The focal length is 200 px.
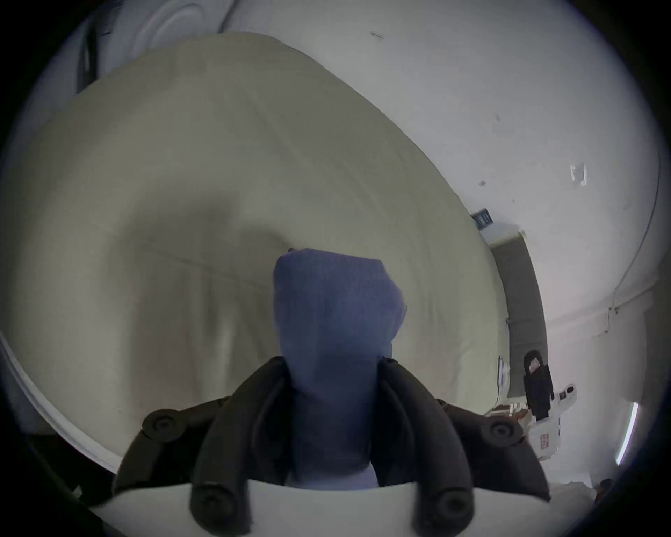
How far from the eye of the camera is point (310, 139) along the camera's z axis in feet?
0.928

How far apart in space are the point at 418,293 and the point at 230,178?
33.5 centimetres

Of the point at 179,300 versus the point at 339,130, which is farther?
the point at 339,130

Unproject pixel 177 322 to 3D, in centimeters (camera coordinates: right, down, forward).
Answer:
(-12.1, 4.1, 11.7)

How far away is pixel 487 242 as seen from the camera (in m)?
1.301

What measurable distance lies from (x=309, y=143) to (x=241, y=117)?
116 mm

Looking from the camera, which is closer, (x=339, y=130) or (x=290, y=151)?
(x=290, y=151)

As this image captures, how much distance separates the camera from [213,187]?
0.548 feet

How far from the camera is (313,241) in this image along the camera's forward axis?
0.224 m

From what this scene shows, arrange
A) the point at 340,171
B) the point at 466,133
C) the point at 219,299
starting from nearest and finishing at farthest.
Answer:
the point at 219,299 < the point at 340,171 < the point at 466,133

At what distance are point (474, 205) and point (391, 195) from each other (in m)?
1.088

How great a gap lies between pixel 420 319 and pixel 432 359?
8.5cm

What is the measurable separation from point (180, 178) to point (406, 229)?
373 mm

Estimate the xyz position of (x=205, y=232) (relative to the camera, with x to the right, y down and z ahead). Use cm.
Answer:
(-11.7, -3.3, 15.2)

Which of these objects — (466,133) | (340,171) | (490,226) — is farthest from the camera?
(490,226)

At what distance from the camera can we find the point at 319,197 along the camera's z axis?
0.254 m

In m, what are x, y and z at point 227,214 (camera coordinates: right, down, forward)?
(-0.105, -0.054, 0.170)

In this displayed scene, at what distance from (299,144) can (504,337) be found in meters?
1.331

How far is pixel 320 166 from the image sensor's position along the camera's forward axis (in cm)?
27.5

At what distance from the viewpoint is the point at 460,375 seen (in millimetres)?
383

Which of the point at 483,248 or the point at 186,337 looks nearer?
the point at 186,337

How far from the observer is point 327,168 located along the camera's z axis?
284 millimetres

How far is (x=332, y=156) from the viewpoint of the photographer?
30.2 cm
